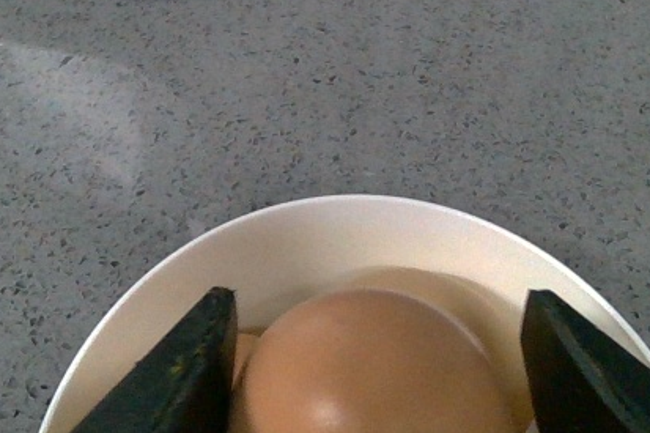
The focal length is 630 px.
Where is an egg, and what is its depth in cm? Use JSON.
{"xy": [372, 430], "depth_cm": 7.9}
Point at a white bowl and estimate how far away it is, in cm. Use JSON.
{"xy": [291, 252], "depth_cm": 14.2}
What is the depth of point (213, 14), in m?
0.275
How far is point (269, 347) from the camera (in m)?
0.091
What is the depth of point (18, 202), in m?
0.207
